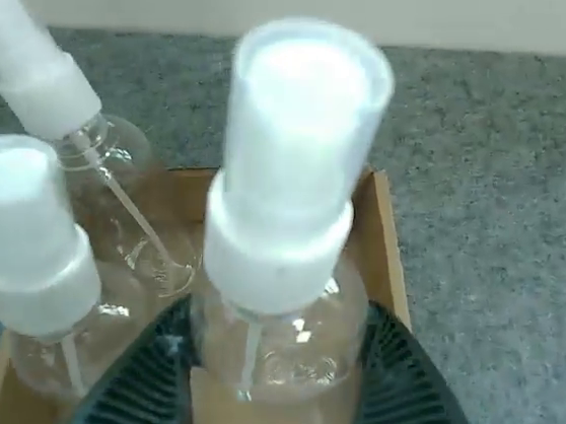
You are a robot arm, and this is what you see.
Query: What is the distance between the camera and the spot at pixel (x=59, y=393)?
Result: Somewhere near 4.8 inches.
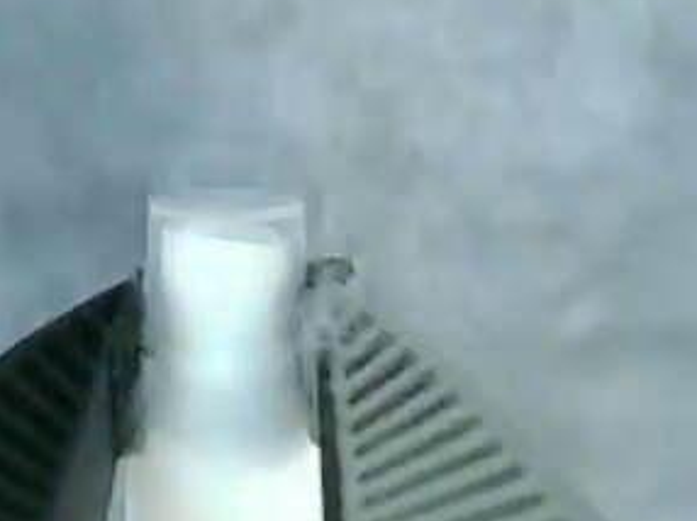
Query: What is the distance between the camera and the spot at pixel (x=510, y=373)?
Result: Somewhere near 6.1 inches.
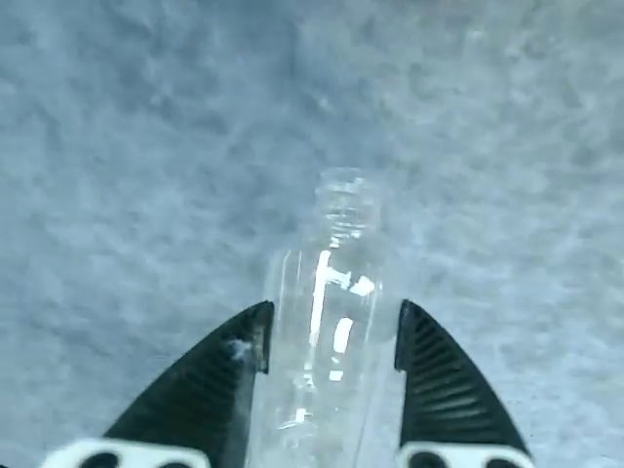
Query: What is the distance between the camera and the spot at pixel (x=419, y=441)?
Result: Somewhere near 3.2 inches.
